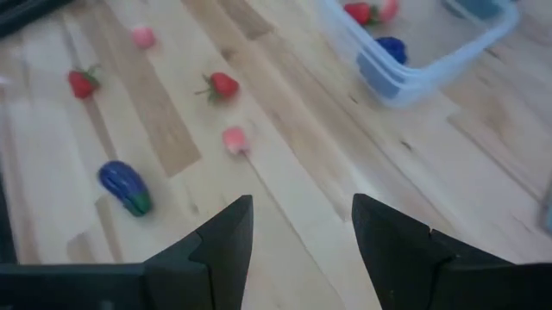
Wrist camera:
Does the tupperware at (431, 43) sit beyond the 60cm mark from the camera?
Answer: No
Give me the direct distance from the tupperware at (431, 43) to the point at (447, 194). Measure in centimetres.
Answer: 18.8cm
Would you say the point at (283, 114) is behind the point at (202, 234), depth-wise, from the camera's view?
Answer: Yes
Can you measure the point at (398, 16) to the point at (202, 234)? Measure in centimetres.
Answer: 39.2cm
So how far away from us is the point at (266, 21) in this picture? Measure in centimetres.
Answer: 39.0cm
